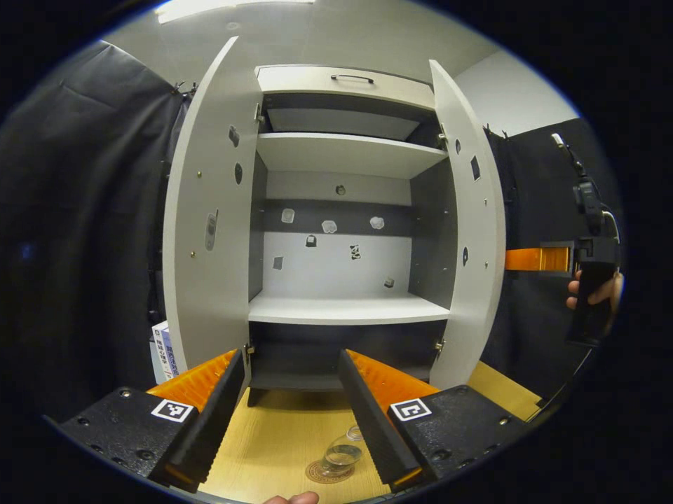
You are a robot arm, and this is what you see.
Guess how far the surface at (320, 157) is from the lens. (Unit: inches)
It's 22.2 in away.

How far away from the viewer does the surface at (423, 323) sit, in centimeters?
It's roughly 57.9 cm from the lens.

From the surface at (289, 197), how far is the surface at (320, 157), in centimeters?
The distance is about 18.6 cm.

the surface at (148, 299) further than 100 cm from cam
Nope

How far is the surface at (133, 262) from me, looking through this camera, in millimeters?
The surface at (133, 262) sits about 501 mm away.

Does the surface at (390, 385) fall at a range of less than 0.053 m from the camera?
Nope

